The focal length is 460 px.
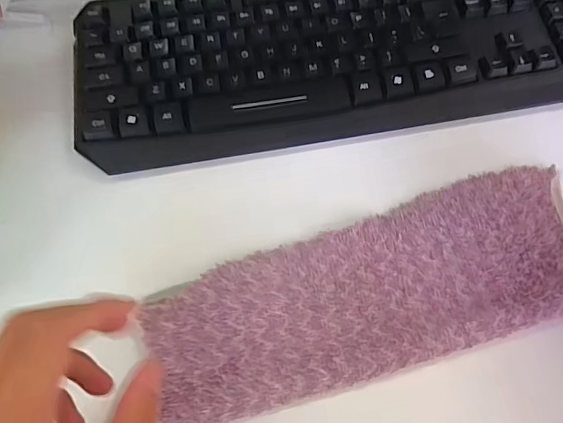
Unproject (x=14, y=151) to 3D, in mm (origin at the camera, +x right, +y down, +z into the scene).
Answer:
(-183, -41, 343)

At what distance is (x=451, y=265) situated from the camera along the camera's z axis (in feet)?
0.91

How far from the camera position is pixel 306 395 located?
25.6 centimetres

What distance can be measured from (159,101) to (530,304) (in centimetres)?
27.8

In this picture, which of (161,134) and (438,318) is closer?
(438,318)

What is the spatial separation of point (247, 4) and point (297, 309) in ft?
0.78

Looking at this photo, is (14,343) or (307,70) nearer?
(14,343)

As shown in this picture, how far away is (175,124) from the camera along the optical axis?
0.33m

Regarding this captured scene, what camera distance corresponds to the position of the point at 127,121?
1.092 feet

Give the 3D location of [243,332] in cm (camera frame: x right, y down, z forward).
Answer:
(-2.1, 7.1, 27.7)

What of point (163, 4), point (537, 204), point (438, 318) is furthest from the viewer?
point (163, 4)

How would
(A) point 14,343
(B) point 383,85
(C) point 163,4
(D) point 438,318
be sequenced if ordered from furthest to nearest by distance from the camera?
(C) point 163,4 > (B) point 383,85 > (D) point 438,318 > (A) point 14,343

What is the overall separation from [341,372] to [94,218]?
0.646 ft

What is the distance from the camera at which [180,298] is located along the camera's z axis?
288 millimetres

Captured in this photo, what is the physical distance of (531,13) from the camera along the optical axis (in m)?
0.34

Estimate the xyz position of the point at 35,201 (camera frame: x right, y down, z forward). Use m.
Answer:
(-0.165, -0.007, 0.334)

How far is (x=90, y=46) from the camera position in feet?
1.19

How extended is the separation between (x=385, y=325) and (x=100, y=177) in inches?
8.63

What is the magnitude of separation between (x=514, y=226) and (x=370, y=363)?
0.13 meters

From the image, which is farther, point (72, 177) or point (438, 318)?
point (72, 177)

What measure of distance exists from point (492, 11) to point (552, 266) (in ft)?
0.67

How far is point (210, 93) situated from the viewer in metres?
0.34

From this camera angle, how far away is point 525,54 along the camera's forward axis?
326 millimetres
